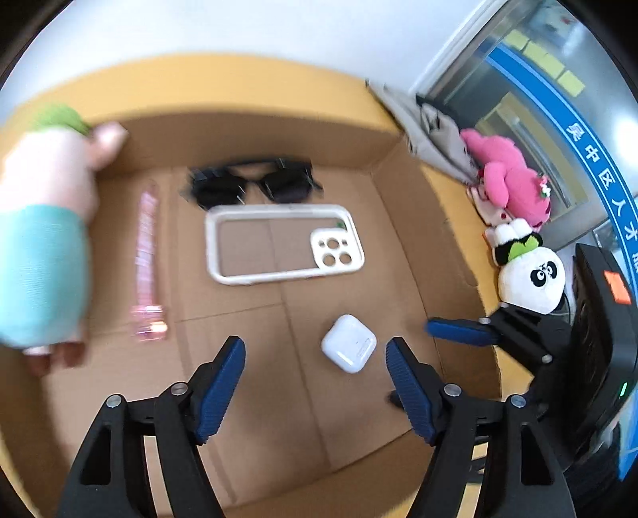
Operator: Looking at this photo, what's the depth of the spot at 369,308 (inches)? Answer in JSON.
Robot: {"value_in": 9.9}
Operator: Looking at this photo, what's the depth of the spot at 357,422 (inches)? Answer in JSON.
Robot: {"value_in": 7.9}
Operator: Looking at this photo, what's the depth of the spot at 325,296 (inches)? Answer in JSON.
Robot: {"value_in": 9.4}
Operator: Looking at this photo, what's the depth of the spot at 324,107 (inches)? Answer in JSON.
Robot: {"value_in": 15.8}
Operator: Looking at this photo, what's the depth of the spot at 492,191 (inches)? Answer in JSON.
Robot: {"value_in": 15.9}
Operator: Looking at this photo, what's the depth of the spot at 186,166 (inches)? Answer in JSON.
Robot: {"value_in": 9.1}
